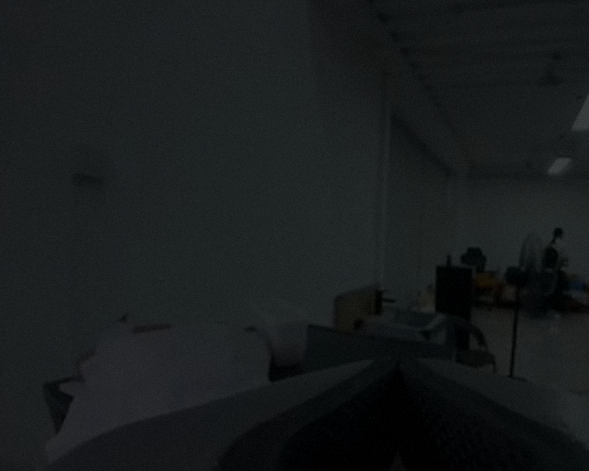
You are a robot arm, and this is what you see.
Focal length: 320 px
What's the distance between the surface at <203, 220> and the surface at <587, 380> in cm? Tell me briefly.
approx 345 centimeters
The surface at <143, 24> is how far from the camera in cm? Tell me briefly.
Approximately 92 centimeters.
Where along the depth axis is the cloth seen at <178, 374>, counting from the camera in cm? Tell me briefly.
The cloth seen at <178, 374> sits about 39 centimeters away.
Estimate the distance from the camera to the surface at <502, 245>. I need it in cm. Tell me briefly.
The camera is 500 centimeters from the surface at <502, 245>.
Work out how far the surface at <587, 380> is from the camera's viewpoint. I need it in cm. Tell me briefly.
Roughly 212 centimeters from the viewpoint.
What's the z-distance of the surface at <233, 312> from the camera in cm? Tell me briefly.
About 135 centimeters from the camera.
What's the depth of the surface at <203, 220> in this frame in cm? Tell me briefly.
That's 121 centimeters.
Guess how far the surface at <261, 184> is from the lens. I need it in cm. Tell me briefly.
144 centimeters from the camera.
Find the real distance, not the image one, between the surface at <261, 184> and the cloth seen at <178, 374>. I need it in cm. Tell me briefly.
Roughly 112 centimeters in a straight line.
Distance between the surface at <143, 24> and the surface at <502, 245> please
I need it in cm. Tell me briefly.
Looks like 593 centimeters.
